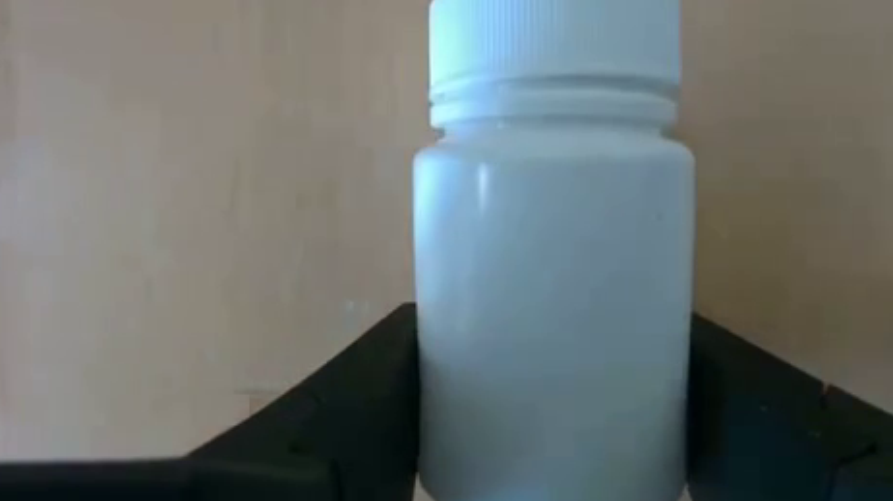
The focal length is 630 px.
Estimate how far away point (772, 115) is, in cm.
9.7
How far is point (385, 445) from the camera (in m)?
0.075
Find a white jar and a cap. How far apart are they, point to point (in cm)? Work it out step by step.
White jar: pixel (551, 204), depth ≈ 7.7 cm
Cap: pixel (551, 20), depth ≈ 7.7 cm
Gap across the image ≈ 2.3 cm
Depth gap = 7.7 - 7.7 = 0.0 cm
Total distance = √(gap across the image² + depth gap²) = √(2.3² + 0.0²) = 2.3 cm
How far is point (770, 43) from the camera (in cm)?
9.7
